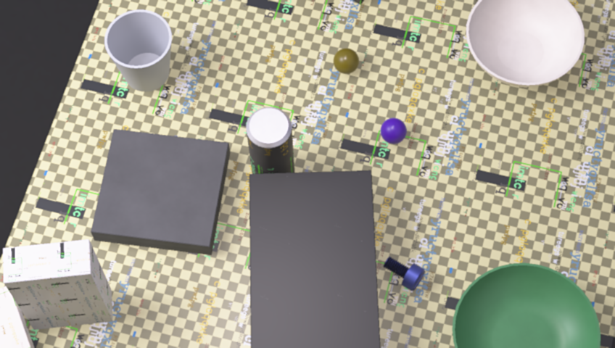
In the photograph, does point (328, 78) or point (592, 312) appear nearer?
point (592, 312)

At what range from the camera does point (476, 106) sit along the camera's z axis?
1734 millimetres

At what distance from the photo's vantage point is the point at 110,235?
5.394 ft

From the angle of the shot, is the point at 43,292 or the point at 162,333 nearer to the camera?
the point at 43,292

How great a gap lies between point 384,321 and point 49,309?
15.38 inches

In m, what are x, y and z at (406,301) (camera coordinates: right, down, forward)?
(0.118, 0.152, 1.628)

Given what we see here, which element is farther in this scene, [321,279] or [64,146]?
[64,146]

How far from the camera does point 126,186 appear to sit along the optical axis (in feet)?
5.460

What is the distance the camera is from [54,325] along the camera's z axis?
161.5cm

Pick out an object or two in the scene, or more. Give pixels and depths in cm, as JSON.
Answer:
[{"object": "ball", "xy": [393, 130], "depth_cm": 168.7}, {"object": "can", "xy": [270, 141], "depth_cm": 157.0}]

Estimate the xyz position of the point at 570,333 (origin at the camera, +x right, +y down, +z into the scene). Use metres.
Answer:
(0.307, 0.186, 1.598)

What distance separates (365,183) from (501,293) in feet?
0.678

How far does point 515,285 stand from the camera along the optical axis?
5.304ft

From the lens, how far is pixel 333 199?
1.618 meters

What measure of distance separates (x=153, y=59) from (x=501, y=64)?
449 millimetres

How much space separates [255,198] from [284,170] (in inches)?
2.03

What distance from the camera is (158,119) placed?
1735 mm

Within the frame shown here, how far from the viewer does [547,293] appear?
161.3cm
